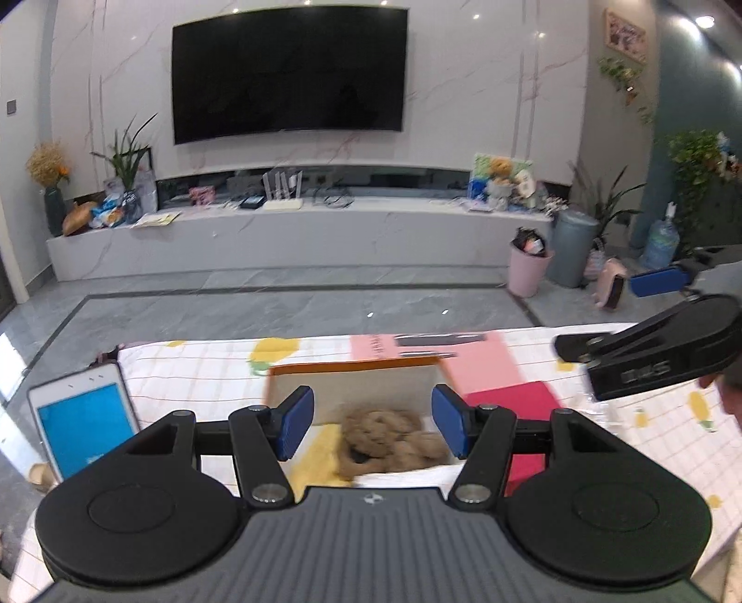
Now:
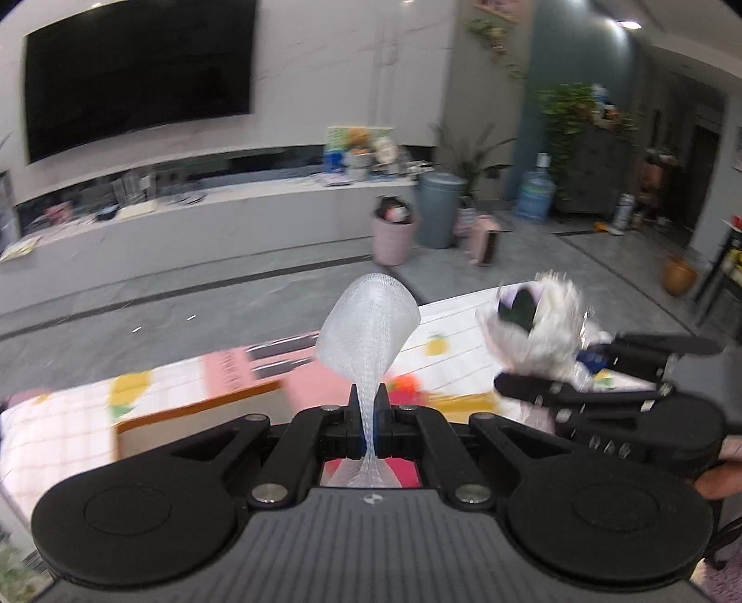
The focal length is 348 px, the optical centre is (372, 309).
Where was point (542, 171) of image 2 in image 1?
[670, 221]
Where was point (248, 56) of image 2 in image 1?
[399, 76]
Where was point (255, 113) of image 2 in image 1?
[405, 132]
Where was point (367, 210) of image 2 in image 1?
[507, 239]
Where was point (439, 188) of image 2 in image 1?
[575, 226]
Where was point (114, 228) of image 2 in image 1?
[259, 217]
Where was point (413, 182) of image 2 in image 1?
[549, 218]
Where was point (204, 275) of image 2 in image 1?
[342, 276]
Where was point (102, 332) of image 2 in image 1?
[233, 309]
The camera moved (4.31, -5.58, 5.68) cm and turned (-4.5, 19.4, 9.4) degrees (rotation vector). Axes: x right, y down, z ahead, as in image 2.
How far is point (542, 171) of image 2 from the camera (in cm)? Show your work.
Match in image 1: (670, 221)
Lens distortion: too large to triangulate
Depth by eye ≈ 239.2 cm
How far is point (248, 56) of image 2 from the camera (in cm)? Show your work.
Match in image 1: (399, 76)
Lens distortion: too large to triangulate
Depth by eye ≈ 118.3 cm
